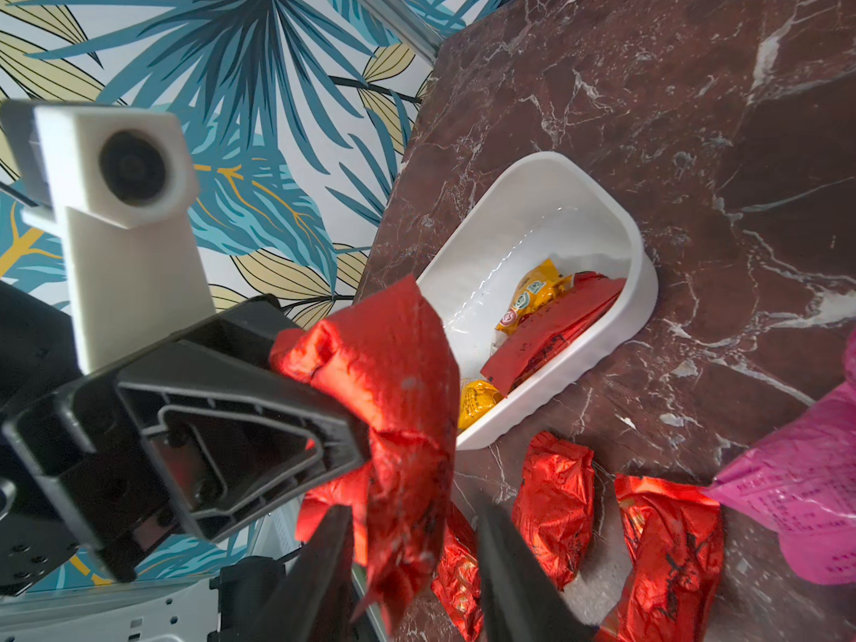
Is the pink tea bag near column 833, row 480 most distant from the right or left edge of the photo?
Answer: left
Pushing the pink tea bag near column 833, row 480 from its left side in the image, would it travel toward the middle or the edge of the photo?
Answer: the edge
